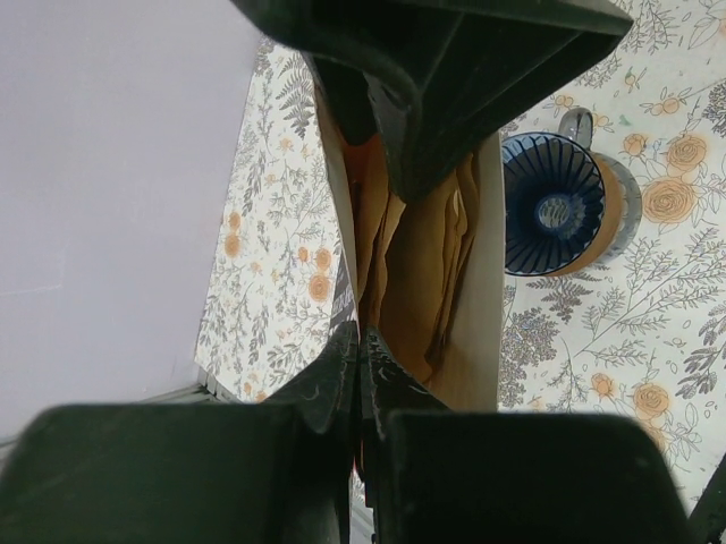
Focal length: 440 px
[INFO] point x=227, y=146 camera depth: 70.2cm
[INFO] how much farther point x=17, y=196 is than point x=566, y=209: 16.5cm
[INFO] point x=8, y=205 vs point x=115, y=330 closest: Point x=8, y=205
[INFO] distance camera to point x=461, y=285: 17.8cm
[INFO] point x=390, y=385 distance to camera: 9.0cm
[INFO] point x=461, y=285 / point x=17, y=196 distance: 56.0cm
